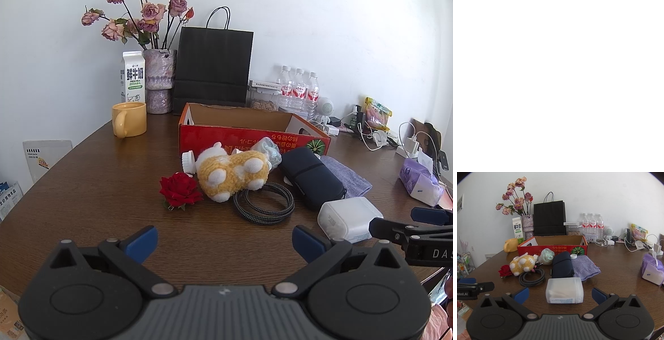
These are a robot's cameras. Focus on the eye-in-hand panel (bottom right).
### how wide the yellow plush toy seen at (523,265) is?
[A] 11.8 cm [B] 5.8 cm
[B] 5.8 cm

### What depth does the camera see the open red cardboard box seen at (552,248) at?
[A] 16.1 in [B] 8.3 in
[A] 16.1 in

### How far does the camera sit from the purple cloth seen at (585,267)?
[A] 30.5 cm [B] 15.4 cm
[A] 30.5 cm

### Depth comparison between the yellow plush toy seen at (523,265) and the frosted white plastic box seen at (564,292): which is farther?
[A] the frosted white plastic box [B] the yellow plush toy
[B] the yellow plush toy

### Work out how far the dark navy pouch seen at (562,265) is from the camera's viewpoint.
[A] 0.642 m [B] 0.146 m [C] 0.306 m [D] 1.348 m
[C] 0.306 m

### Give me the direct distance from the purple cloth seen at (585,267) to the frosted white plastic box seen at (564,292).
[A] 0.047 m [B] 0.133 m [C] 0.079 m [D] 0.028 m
[B] 0.133 m

